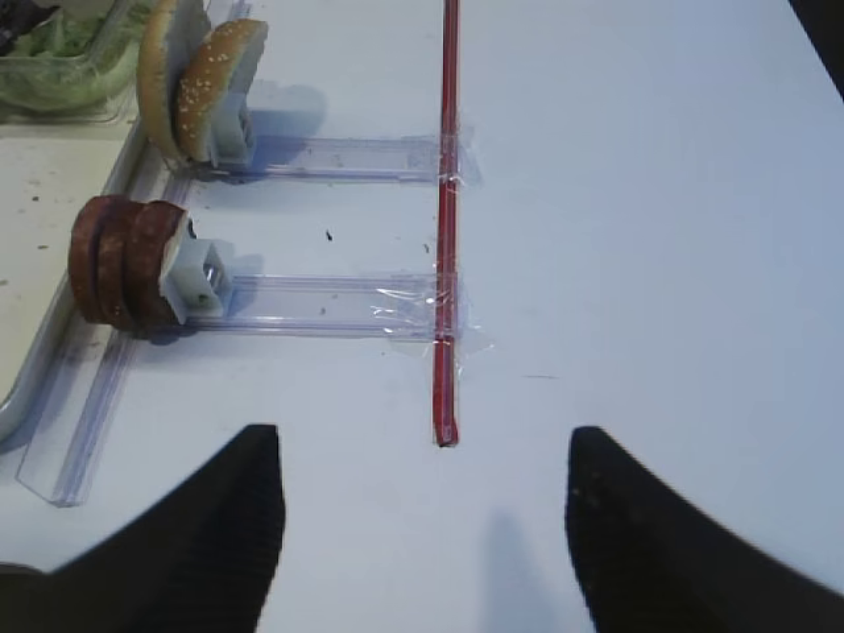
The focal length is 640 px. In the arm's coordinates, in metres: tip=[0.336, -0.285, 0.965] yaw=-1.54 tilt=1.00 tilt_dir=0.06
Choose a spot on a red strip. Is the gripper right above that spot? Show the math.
Red strip: at (446, 230)
Going straight down, the gripper lands at: (442, 628)
Offset right in the picture ~ 0.006 m
Offset up in the picture ~ 0.210 m
Picture right, in the arm's axes = (cos(yaw), sin(yaw)) = (cos(-1.54), sin(-1.54)) = (0.031, -1.000)
Picture up, in the arm's axes = (-sin(yaw), cos(yaw)) = (1.000, 0.031)
Move = offset right * picture right + offset up * picture up = 0.006 * (0.031, -1.000) + 0.210 * (1.000, 0.031) = (0.210, 0.001) m
Target = tip + move = (0.336, -0.285) + (0.210, 0.001) = (0.546, -0.284) m
Length of the move = sqrt(0.210**2 + 0.001**2) = 0.210 m
Lined up (within 0.02 m)? 0.210 >= 0.02, so no
